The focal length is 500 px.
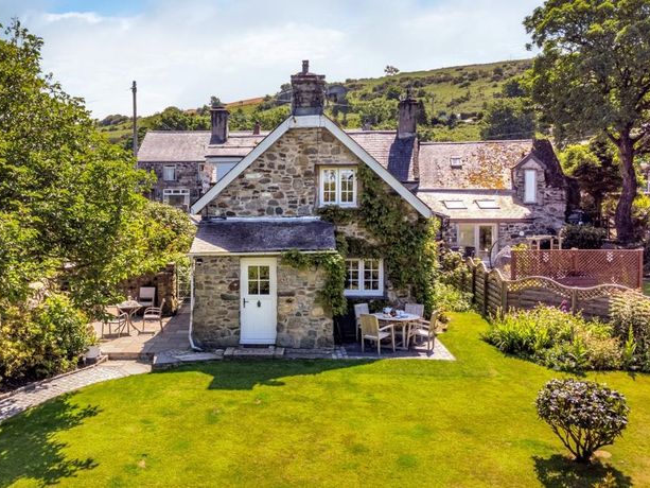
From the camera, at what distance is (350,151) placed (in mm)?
15635

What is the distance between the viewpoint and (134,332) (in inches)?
648

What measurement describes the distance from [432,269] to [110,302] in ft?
33.2

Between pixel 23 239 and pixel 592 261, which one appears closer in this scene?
pixel 23 239

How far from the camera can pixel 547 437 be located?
959cm

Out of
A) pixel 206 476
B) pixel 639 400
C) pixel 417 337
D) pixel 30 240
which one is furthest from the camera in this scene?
pixel 417 337

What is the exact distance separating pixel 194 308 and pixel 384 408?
21.4 feet

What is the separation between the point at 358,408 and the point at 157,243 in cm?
1312

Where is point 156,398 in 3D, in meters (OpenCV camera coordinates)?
(-3.85, 3.52, 11.02)

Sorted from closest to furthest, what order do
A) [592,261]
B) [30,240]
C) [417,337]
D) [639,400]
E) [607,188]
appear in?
1. [30,240]
2. [639,400]
3. [417,337]
4. [592,261]
5. [607,188]

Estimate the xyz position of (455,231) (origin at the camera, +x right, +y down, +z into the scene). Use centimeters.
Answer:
(871, -83, 3437)

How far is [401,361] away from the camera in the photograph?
544 inches

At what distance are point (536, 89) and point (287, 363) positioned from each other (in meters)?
29.1

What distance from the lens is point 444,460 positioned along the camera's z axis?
28.2ft

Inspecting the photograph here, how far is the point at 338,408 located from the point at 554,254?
12.5 meters

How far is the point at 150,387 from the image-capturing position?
38.4ft

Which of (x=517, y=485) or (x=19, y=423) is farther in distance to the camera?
(x=19, y=423)

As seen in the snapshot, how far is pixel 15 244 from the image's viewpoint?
28.6 feet

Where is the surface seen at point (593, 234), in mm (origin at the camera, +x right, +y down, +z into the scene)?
(15952, -542, 31225)

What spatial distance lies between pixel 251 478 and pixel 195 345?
23.4ft

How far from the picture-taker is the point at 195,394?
36.9 feet

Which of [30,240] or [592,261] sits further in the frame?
[592,261]

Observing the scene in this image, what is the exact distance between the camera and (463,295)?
70.2 ft
